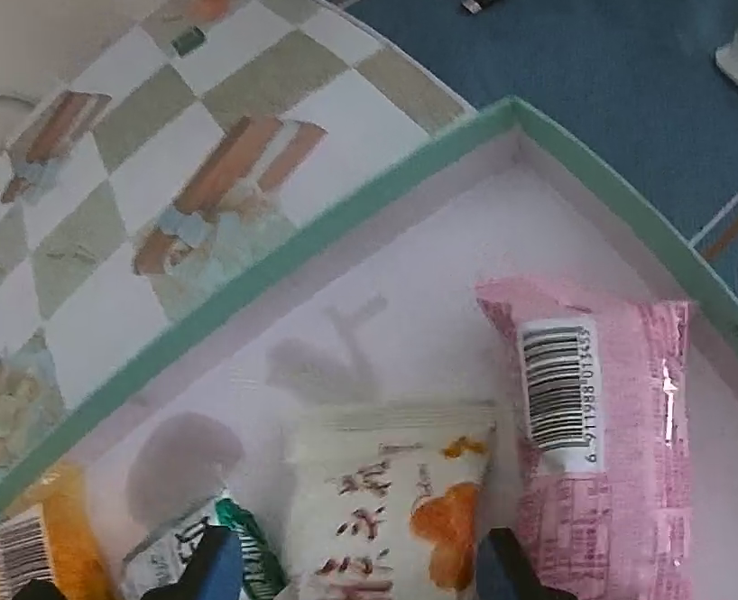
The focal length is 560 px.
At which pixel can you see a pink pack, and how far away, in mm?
(606,470), 113 mm

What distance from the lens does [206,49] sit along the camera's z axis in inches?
11.97

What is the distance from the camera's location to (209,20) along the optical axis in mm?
318

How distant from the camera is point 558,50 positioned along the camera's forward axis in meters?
0.222

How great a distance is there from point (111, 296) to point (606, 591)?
232mm

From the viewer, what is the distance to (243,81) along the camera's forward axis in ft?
0.902

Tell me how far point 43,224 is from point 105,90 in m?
0.103

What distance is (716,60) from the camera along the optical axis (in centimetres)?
19.3

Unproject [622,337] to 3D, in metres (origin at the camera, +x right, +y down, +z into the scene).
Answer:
(0.063, 0.008, 0.127)

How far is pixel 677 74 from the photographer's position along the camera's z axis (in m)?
0.200

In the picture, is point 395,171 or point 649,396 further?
point 395,171

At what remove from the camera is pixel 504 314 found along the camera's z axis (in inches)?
5.84

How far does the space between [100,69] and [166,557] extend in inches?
13.20

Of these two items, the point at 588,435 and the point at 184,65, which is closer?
the point at 588,435

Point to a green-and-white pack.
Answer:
(255, 566)

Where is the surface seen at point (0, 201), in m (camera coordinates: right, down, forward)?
(-0.254, -0.080, 0.323)

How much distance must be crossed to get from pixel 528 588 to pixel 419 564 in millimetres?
46

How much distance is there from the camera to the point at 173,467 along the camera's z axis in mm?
190

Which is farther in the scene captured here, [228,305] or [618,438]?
[228,305]
